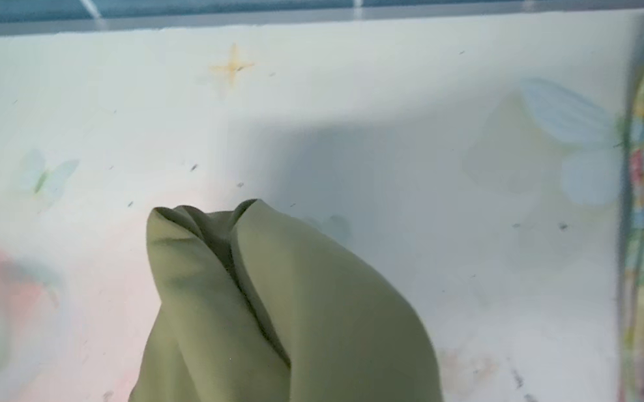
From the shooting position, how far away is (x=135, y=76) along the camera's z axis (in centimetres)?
31.8

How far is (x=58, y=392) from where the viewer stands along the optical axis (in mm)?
243

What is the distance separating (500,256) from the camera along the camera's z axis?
0.254 metres

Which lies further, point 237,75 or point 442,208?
point 237,75

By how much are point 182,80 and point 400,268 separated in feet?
0.637

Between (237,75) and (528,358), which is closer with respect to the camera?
(528,358)

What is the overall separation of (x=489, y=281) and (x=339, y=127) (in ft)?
0.412

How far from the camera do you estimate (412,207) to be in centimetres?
26.8

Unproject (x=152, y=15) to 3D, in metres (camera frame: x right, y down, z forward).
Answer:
(-0.140, -0.142, 0.364)

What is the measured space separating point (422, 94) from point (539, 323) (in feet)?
0.480

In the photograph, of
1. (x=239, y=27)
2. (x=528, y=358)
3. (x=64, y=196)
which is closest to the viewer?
(x=528, y=358)

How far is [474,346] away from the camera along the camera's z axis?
9.34 inches

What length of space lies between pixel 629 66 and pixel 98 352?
36.3 cm

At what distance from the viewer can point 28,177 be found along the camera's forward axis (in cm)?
29.5

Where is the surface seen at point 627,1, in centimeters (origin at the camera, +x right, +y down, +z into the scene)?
(21.1, -12.9, 32.5)

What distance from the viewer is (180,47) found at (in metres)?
0.325

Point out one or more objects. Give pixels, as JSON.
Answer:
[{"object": "olive cloth", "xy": [275, 357]}]

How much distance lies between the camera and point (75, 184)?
0.291 m
